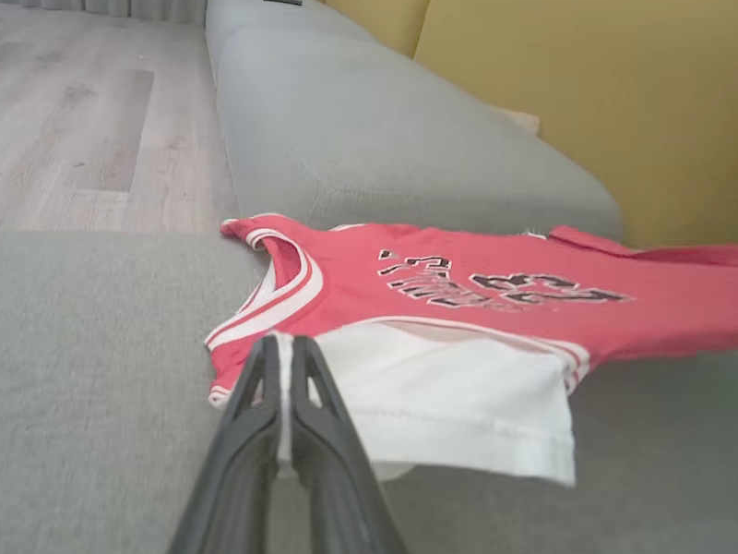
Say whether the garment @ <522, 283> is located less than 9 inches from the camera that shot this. No.
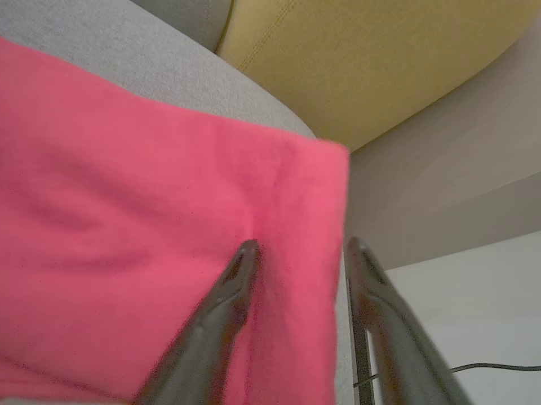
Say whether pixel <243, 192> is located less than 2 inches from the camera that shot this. No.
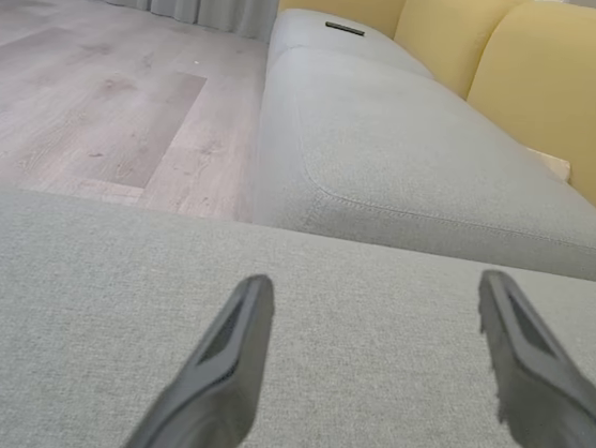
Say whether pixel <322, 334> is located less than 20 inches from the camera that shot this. Yes.
